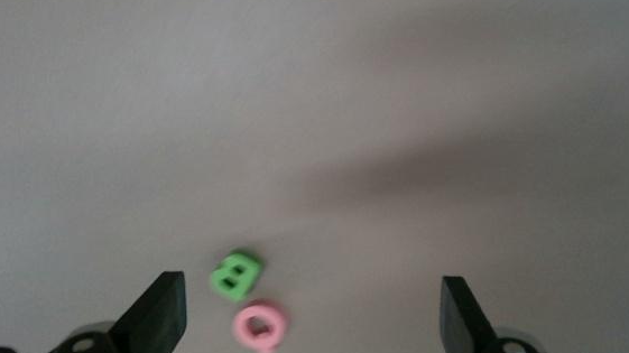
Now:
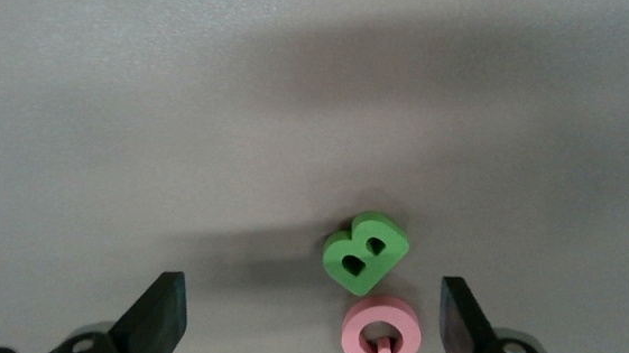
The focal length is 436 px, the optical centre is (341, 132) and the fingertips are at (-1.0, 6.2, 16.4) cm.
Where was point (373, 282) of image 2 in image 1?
[243, 293]
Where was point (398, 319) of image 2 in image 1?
[265, 315]
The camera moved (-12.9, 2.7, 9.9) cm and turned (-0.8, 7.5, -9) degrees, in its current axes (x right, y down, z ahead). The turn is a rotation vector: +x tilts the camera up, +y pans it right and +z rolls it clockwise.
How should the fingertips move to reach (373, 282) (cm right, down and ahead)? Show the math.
Match in image 1: (243, 293)
Lens distortion: small
Without the rotation = (243, 293) rotated by (0.8, -7.5, 9) degrees = (157, 270)
Parallax in x = 157 − 373 = -216 px
Pixels from centre = 157 − 341 = -184 px
Depth = (focal length × move right − pixels from centre × move ahead) ÷ parallax = (436 × (-12.9) − (-184) × 9.9) ÷ (-216) = (-5624.4 − (-1821.6)) ÷ (-216) = -3802.8 ÷ (-216) = 17.6 cm
Right of the camera = (x − centre x) × depth ÷ focal length = (373 − 341) × 17.6 ÷ 436 = 1.3 cm
Down from the camera = (y − centre y) × depth ÷ focal length = (282 − 132) × 17.6 ÷ 436 = 6.1 cm
Offset = (right, down, depth) − fingertips = (1.3, 6.1, 17.6) − (-1.0, 6.2, 16.4) = (2.3, -0.1, 1.2) cm
Is that point where the fingertips would close? maybe
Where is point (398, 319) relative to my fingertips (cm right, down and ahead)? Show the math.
Match in image 1: (265, 315)
Lens distortion: small
Without the rotation = (265, 315) rotated by (0.8, -7.5, 9) degrees = (177, 295)
Parallax in x = 177 − 398 = -221 px
Pixels from centre = 177 − 341 = -164 px
Depth = (focal length × move right − pixels from centre × move ahead) ÷ parallax = (436 × (-12.9) − (-164) × 9.9) ÷ (-221) = (-5624.4 − (-1623.6)) ÷ (-221) = -4000.8 ÷ (-221) = 18.1 cm
Right of the camera = (x − centre x) × depth ÷ focal length = (398 − 341) × 18.1 ÷ 436 = 2.4 cm
Down from the camera = (y − centre y) × depth ÷ focal length = (319 − 132) × 18.1 ÷ 436 = 7.8 cm
Offset = (right, down, depth) − fingertips = (2.4, 7.8, 18.1) − (-1.0, 6.2, 16.4) = (3.4, 1.6, 1.7) cm
Is that point where the fingertips would close? no
